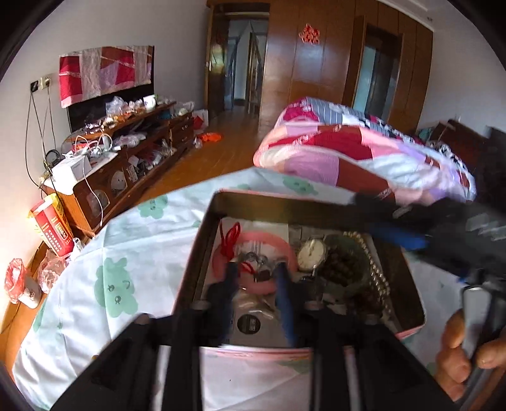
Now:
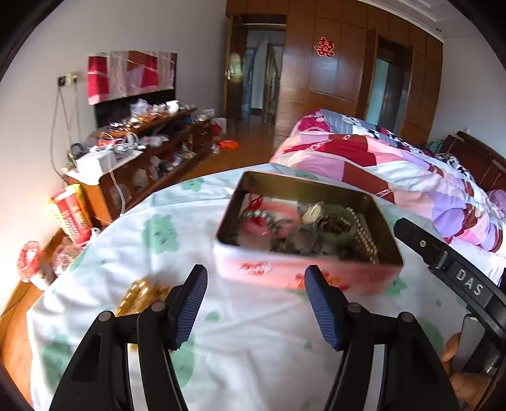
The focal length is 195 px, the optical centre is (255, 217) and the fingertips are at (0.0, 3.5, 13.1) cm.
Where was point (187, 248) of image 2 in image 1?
[146, 307]
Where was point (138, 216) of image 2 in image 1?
[91, 259]
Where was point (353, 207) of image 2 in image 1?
[358, 227]
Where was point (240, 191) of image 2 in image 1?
[211, 216]
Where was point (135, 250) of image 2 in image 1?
[90, 311]
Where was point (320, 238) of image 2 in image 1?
[321, 289]
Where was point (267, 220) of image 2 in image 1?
[249, 260]
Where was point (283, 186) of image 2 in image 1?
[268, 205]
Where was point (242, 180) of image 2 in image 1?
[214, 202]
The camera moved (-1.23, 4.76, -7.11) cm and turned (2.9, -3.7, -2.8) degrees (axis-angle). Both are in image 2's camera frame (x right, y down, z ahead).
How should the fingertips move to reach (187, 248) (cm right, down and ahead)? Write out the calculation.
Same point in image 1: (146, 307)
Lens distortion: too large to triangulate
Depth ~ 21.0 cm
Right of the camera ~ -7.7 cm
Down from the camera ~ 3.4 cm
From the fingertips = (right, down, depth) - fingertips = (-7.7, 3.4, 21.0) - (0.0, 3.5, 13.1) = (-7.7, -0.1, 7.9) cm
Between the fingers? no
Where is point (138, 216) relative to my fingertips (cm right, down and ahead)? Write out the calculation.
Same point in image 1: (91, 259)
Lens distortion: too large to triangulate
Depth ~ 23.2 cm
Right of the camera ~ -15.9 cm
Down from the camera ~ -0.3 cm
From the fingertips = (right, down, depth) - fingertips = (-15.9, -0.3, 23.2) - (0.0, 3.5, 13.1) = (-15.9, -3.8, 10.1) cm
Between the fingers? no
